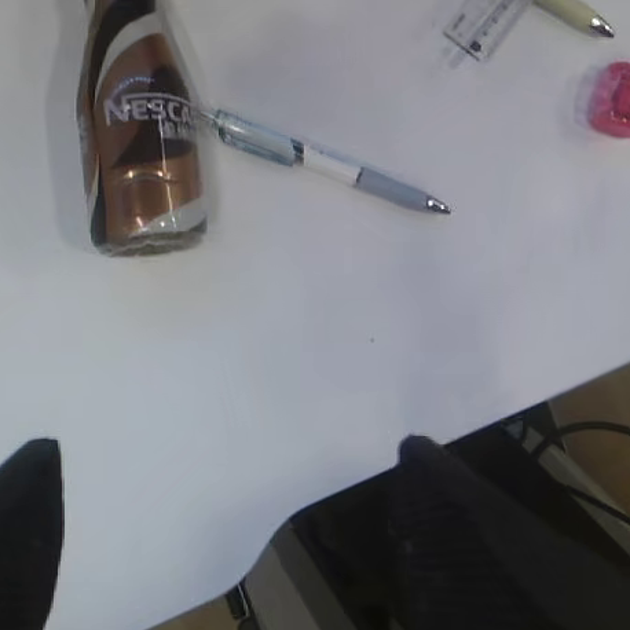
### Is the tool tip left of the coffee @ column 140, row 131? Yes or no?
No

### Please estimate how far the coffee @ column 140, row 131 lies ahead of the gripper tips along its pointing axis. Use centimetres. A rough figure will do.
The coffee @ column 140, row 131: 22 cm.

